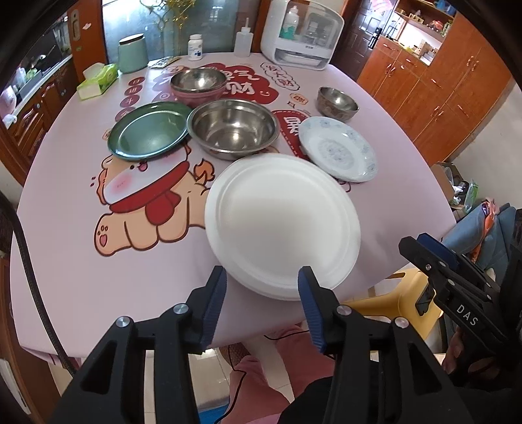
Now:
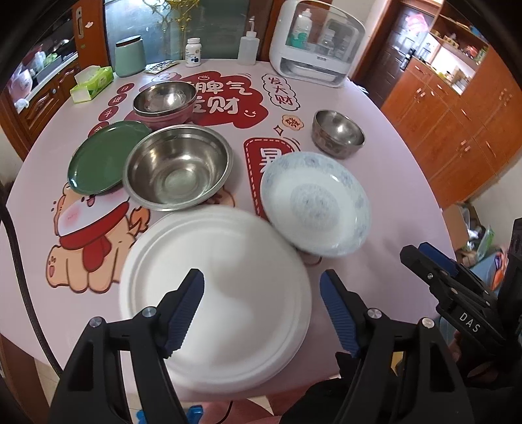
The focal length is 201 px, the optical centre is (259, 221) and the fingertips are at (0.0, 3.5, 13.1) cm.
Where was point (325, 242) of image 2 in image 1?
[350, 175]
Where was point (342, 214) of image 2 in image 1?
[355, 158]
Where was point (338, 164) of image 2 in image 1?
[344, 124]
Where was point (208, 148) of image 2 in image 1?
[251, 115]
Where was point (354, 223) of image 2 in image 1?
[365, 163]
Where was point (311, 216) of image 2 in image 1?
[336, 159]
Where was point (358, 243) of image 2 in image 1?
[371, 174]
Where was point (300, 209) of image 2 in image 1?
[327, 155]
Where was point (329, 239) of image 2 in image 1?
[351, 173]
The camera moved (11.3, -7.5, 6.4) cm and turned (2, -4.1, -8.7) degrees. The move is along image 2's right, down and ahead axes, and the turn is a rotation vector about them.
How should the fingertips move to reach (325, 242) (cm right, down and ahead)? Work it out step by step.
Match in image 1: (350, 175)
Lens distortion: too large to triangulate
Depth ~ 27.1 cm
Right of the camera ~ 9.3 cm
Down from the camera ~ 3.0 cm
From the fingertips = (right, down, depth) - fingertips = (9.3, 3.0, 27.1) - (0.0, 3.5, 13.1) = (9.3, -0.5, 14.0) cm
Would closing now pinch that exact spot? no
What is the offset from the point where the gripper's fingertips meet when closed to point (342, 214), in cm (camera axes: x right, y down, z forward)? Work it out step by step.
Match in image 1: (355, 158)
Lens distortion: too large to triangulate
Depth ~ 29.7 cm
Right of the camera ~ 13.0 cm
Down from the camera ~ -1.0 cm
From the fingertips = (right, down, depth) - fingertips = (13.0, -1.0, 29.7) - (0.0, 3.5, 13.1) = (13.0, -4.5, 16.6) cm
Would closing now pinch that exact spot? no
